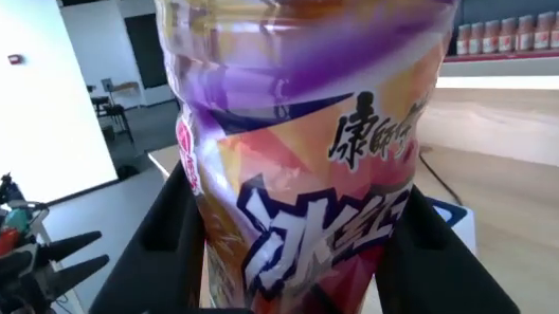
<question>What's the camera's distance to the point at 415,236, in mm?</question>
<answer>88 millimetres</answer>
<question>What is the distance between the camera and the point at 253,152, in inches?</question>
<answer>2.7 inches</answer>
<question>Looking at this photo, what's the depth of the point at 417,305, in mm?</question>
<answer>72 millimetres</answer>
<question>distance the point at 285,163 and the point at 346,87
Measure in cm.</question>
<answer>1.8 centimetres</answer>
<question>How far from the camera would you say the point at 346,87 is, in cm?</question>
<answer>6.2 centimetres</answer>
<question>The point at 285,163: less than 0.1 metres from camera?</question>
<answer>yes</answer>
